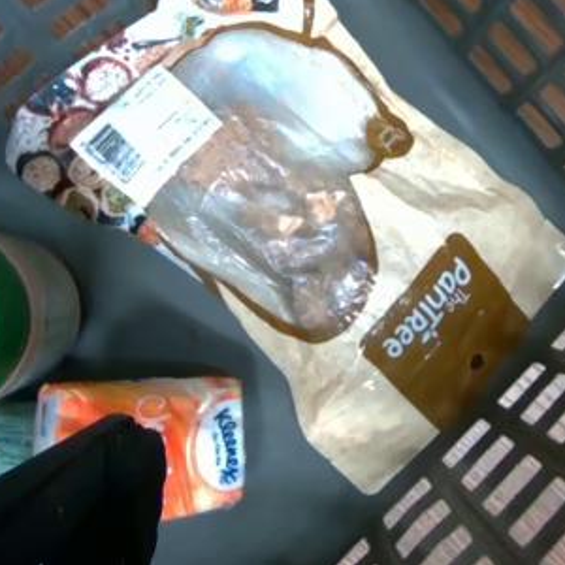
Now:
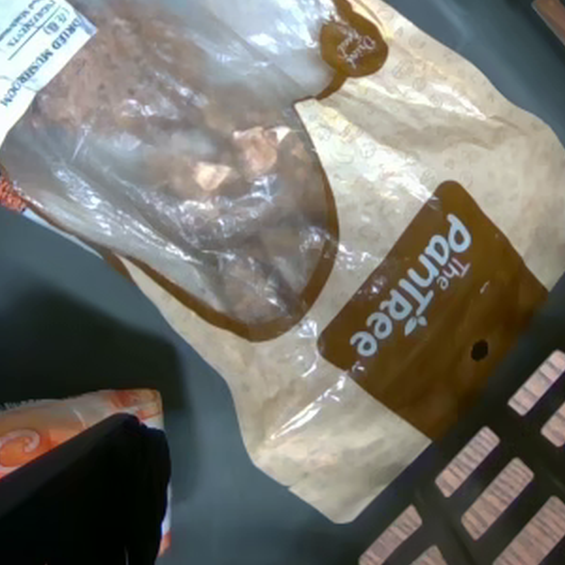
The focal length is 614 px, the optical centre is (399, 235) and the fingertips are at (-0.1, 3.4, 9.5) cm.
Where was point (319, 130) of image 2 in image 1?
[365, 194]
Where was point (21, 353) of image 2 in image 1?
[140, 349]
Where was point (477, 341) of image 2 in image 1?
[475, 355]
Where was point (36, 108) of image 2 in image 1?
[178, 174]
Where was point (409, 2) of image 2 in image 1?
[430, 106]
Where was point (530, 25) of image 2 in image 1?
[515, 124]
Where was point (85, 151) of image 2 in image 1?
[209, 204]
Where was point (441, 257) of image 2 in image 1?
[449, 287]
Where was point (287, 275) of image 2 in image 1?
[339, 295]
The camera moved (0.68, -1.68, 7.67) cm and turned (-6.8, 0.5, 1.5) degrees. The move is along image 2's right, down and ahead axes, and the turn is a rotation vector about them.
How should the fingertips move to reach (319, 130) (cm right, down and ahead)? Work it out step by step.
In image 1: (365, 194)
Lens distortion: small
Corrected for the turn = (365, 194) rotated by (6.8, -0.5, -1.5) degrees = (357, 121)
Disparity in x = 357 - 319 = 38 px
Pixels from centre = 357 - 399 = -42 px
Depth = (focal length * move right - pixels from centre * move ahead) / disparity = (614 * 0.68 - (-42) * 7.67) / 38 = (417.52 - (-322.14)) / 38 = 739.66 / 38 = 19.5 cm
Right of the camera = (x - centre x) * depth / focal length = (319 - 399) * 19.5 / 614 = -2.5 cm
Down from the camera = (y - centre y) * depth / focal length = (130 - 235) * 19.5 / 614 = -3.3 cm
From the fingertips = (right, down, depth) - fingertips = (-2.5, -3.3, 19.5) - (-0.1, 3.4, 9.5) = (-2.4, -6.7, 10.0) cm
Between the fingers? no
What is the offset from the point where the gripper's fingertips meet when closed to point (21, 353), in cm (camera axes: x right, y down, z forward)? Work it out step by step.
In image 1: (140, 349)
Lens distortion: small
Corrected for the turn = (140, 349) rotated by (6.8, -0.5, -1.5) degrees = (140, 282)
Disparity in x = 140 - 21 = 119 px
Pixels from centre = 140 - 399 = -259 px
Depth = (focal length * move right - pixels from centre * move ahead) / disparity = (614 * 0.68 - (-259) * 7.67) / 119 = (417.52 - (-1986.53)) / 119 = 2404.05 / 119 = 20.2 cm
Right of the camera = (x - centre x) * depth / focal length = (21 - 399) * 20.2 / 614 = -12.4 cm
Down from the camera = (y - centre y) * depth / focal length = (353 - 235) * 20.2 / 614 = 3.9 cm
From the fingertips = (right, down, depth) - fingertips = (-12.4, 3.9, 20.2) - (-0.1, 3.4, 9.5) = (-12.3, 0.5, 10.7) cm
Between the fingers? no
